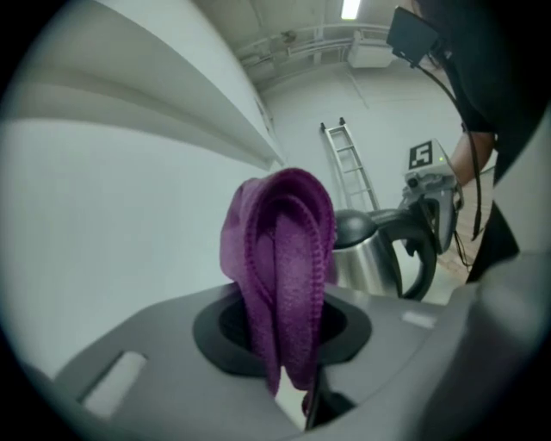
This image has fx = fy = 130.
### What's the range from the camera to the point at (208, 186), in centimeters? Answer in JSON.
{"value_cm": 42.7}

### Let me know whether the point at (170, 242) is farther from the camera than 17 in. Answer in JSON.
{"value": false}

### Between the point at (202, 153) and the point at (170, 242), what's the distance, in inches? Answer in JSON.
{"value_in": 14.0}

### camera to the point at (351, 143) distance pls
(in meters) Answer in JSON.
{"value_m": 1.603}

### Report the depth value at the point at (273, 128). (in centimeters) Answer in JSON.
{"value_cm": 179.6}

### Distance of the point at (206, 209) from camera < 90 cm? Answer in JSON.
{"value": true}

